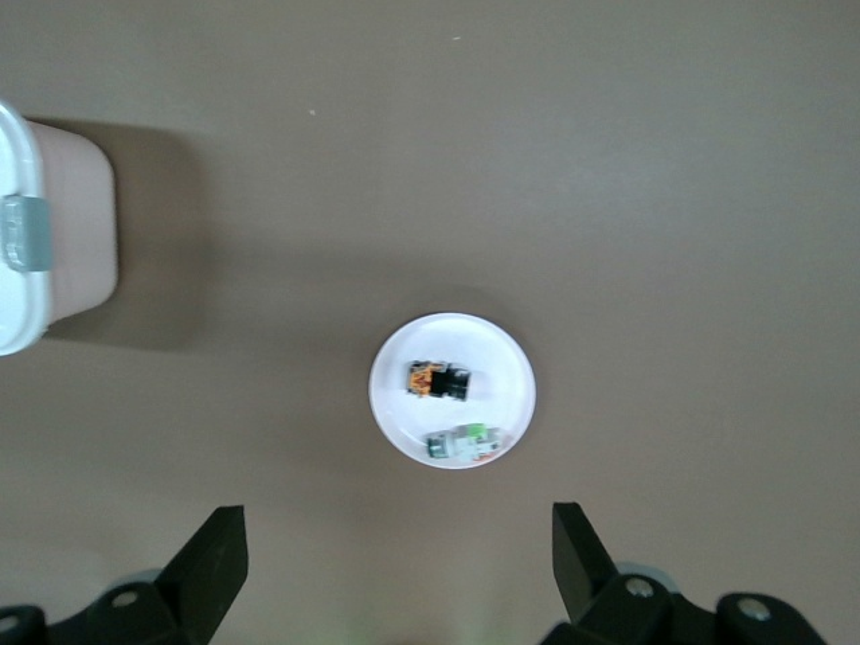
Operator: In this image, is the plate narrower than 28 cm? Write 1 for yes and 0 for no.
Robot: 1
Operator: What's the z-distance of the plate from the camera? In centimeters, please.
Robot: roughly 58.4 cm
